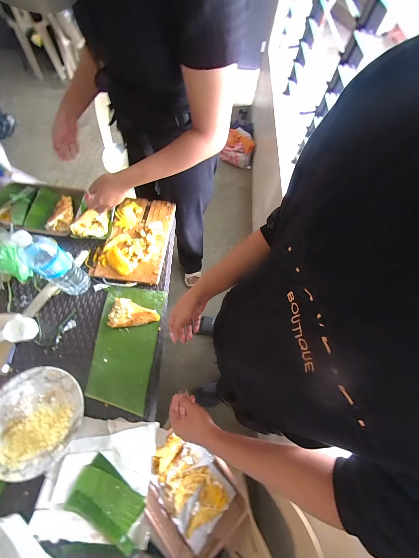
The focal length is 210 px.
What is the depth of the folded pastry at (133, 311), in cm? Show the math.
Endpoints: (107, 316), (160, 316)
True span ≈ 15.7 cm
Span in the image = 160 − 107 = 53 px
Depth = focal length × true span ÷ span in the image = 210 × 15.7 ÷ 53 = 62.2 cm
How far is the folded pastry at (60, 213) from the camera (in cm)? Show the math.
Endpoints: (68, 196), (56, 232)
True span ≈ 13.4 cm
Span in the image = √((68 − 56)² + (232 − 196)²) = 38 px
Depth = focal length × true span ÷ span in the image = 210 × 13.4 ÷ 38 = 74.1 cm
